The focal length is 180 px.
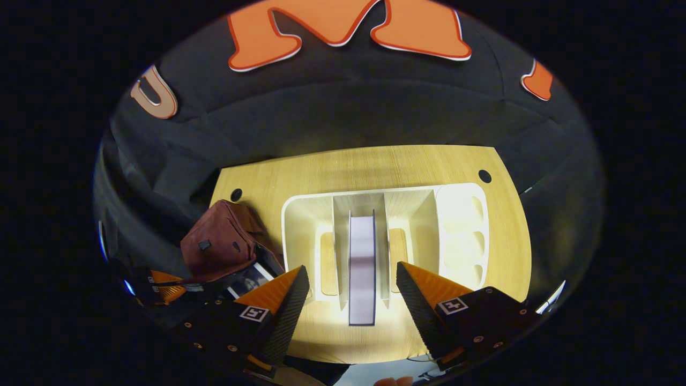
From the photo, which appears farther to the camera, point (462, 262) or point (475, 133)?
point (475, 133)

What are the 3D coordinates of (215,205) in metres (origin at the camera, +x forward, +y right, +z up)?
(0.371, -0.345, -0.022)

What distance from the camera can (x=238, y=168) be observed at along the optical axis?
58.9cm

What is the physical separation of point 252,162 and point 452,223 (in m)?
0.669

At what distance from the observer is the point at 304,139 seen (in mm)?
432

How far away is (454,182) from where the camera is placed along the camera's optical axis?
17.30 inches

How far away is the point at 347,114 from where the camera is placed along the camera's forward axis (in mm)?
325

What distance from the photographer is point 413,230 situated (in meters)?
0.384

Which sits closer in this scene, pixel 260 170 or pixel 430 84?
pixel 430 84

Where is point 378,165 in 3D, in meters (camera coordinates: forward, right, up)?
(0.503, 0.103, 0.110)

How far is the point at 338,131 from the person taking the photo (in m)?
0.400

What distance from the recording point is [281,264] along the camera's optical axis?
0.359m

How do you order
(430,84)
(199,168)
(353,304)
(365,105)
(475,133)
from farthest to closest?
1. (199,168)
2. (475,133)
3. (365,105)
4. (430,84)
5. (353,304)

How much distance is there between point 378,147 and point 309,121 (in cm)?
26.5

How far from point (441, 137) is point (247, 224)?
59.9 centimetres

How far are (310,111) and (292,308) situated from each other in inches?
14.17

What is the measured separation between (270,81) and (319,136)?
0.229m

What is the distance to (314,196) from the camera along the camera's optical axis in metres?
0.270

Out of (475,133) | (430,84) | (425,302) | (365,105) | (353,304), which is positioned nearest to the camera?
(425,302)

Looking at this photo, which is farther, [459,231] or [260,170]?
[260,170]

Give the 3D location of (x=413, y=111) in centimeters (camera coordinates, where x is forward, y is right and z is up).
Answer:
(30.3, 14.8, 20.8)

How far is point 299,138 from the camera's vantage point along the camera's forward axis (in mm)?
421

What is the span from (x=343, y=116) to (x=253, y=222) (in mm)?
367
